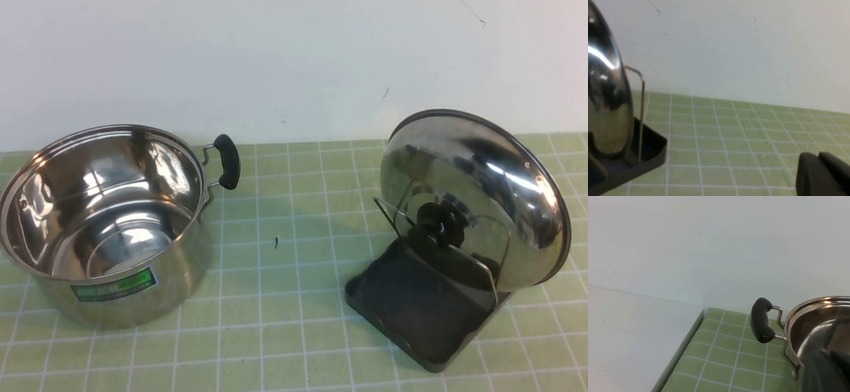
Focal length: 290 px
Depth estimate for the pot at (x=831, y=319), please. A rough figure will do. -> 45 cm.
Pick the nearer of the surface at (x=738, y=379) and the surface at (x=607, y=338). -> The surface at (x=738, y=379).
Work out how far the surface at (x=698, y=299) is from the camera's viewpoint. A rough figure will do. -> 68 cm.
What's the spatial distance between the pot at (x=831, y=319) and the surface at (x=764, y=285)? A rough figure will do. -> 19 cm.
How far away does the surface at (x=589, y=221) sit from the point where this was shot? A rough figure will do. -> 66 cm.
